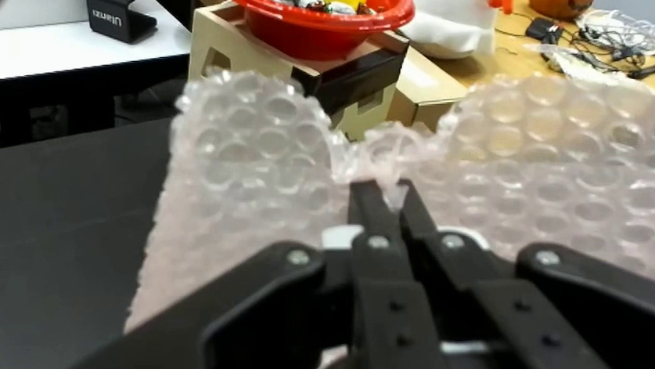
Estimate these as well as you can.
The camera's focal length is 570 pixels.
How far is the spot at pixel (593, 54) from me, looking through this camera? Roughly is fine.
=> 91 cm
Find which of the spot at pixel (500, 286) and the spot at pixel (250, 88) lies farther from the camera.
=> The spot at pixel (250, 88)
What distance separates the spot at pixel (213, 49) from the spot at pixel (411, 238)? Roughly is fine.
=> 40 cm
Distance to the spot at pixel (95, 303) exceeds distance to the spot at pixel (411, 238) by how much? Roughly is fine.
=> 25 cm
